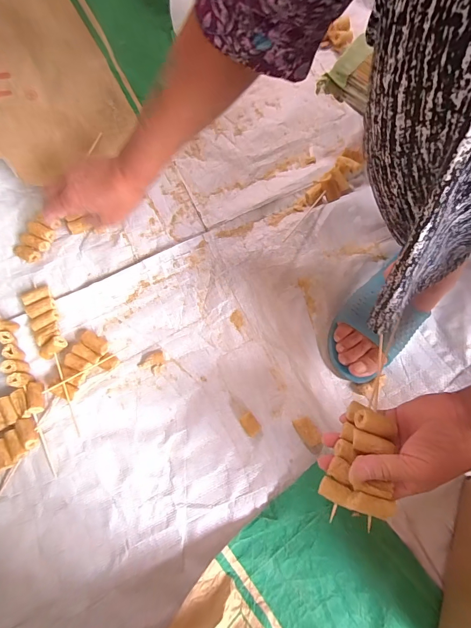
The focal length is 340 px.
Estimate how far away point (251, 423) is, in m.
0.421
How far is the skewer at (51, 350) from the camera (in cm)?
45.3
